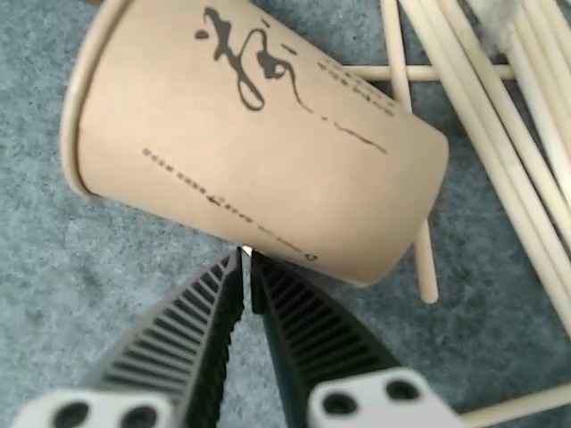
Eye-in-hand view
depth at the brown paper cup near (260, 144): 96 millimetres
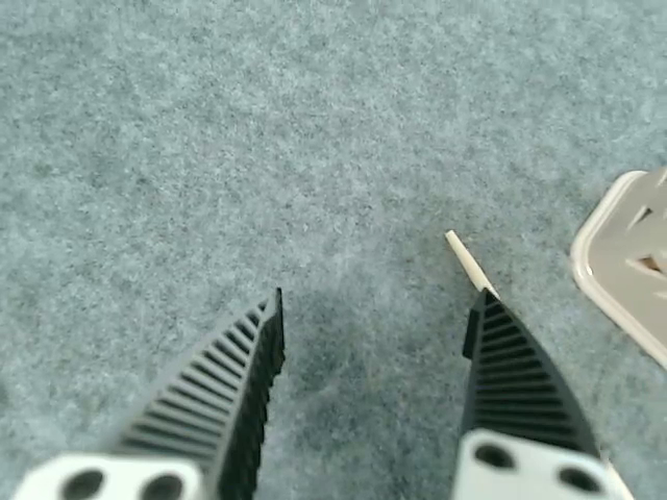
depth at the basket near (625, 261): 181 millimetres
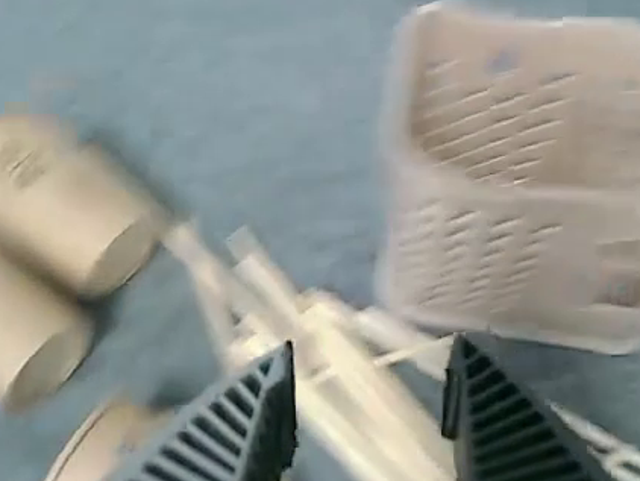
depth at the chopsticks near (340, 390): 342 millimetres
